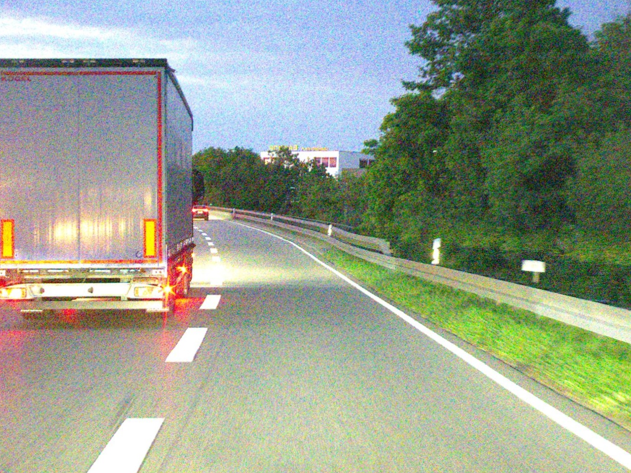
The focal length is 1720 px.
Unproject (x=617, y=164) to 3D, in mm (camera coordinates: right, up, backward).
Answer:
(5956, 1404, -33789)

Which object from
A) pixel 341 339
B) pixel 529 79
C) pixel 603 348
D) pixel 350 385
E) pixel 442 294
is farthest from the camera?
pixel 529 79

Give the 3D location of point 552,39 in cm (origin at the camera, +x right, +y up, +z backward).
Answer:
(671, 554, -4855)

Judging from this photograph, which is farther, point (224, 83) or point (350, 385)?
point (224, 83)

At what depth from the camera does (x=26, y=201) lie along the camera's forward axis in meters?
23.7

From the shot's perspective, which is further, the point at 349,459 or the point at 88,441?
the point at 88,441

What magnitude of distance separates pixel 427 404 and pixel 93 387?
11.4ft

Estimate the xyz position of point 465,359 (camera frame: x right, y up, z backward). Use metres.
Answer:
(1.70, -1.38, -19.40)

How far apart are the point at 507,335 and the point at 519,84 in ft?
95.8

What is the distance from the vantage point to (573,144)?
146 feet

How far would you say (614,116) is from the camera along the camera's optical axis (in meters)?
44.7

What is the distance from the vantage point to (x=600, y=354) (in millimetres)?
17547

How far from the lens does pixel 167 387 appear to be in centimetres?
1620

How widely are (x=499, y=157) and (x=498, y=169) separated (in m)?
4.73

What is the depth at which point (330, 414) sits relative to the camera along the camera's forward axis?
549 inches

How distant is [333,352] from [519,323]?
3.64m

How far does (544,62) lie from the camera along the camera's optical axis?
1922 inches

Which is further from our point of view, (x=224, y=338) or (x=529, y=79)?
(x=529, y=79)

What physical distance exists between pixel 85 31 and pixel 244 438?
12.3 meters

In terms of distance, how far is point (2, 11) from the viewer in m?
23.4

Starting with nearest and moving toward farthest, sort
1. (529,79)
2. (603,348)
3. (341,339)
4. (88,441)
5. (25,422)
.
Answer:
(88,441) → (25,422) → (603,348) → (341,339) → (529,79)

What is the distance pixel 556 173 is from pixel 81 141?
80.4 feet

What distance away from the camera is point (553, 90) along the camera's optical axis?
4838 cm
